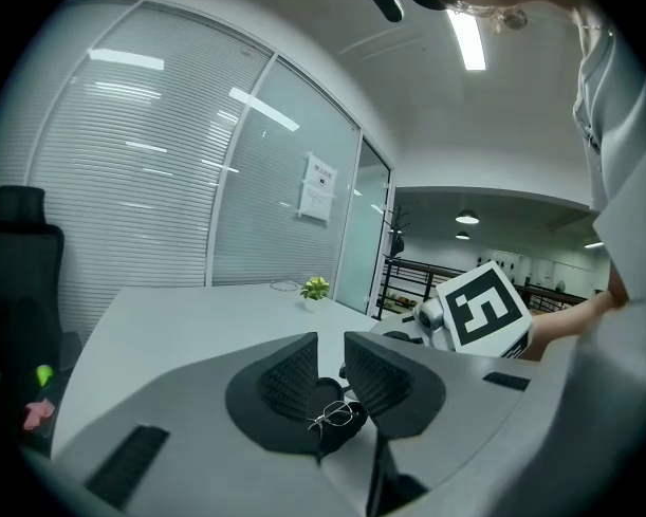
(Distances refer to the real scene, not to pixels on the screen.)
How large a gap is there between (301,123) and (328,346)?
52.39 inches

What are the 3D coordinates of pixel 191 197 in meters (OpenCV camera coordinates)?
(-0.630, -0.291, 0.619)

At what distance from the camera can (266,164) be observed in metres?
0.85

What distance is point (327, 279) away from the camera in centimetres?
143.7

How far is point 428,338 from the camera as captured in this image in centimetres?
13.1

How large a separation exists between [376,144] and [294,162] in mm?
1273

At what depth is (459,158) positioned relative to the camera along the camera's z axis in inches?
62.32

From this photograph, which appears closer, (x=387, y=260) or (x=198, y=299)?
(x=198, y=299)

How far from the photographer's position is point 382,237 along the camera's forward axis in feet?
7.01

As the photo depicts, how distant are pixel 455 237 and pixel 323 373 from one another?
3.18 m

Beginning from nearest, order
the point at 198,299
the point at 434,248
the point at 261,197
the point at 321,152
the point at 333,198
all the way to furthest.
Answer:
1. the point at 198,299
2. the point at 261,197
3. the point at 321,152
4. the point at 333,198
5. the point at 434,248

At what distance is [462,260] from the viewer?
223.8 cm

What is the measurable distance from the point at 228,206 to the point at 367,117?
5.820 ft

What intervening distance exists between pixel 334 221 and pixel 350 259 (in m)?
0.53

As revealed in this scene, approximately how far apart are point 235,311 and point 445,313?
25.69 inches

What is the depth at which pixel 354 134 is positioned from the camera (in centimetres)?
133.3

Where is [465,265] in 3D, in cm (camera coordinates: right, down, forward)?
(244.3, 13.5, 217.6)

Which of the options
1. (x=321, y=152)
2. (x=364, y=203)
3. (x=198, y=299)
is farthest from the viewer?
(x=364, y=203)

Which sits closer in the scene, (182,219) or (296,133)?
(182,219)

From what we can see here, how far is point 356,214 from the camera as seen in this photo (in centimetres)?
164.4

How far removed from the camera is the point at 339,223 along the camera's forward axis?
141.7 cm

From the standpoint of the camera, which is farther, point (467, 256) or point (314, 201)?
point (467, 256)

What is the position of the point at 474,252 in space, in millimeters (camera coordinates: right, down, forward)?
(2604, -103, 2117)
